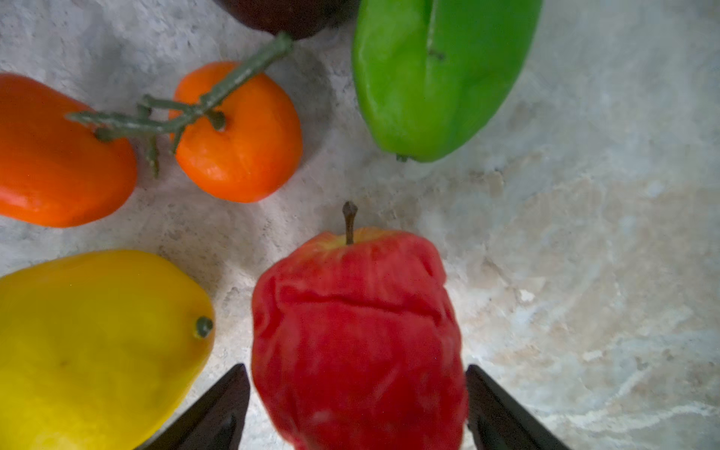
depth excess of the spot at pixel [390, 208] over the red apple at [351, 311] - 54 mm
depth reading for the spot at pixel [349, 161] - 108 mm
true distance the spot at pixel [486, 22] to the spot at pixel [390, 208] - 67 mm
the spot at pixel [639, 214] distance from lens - 120 mm
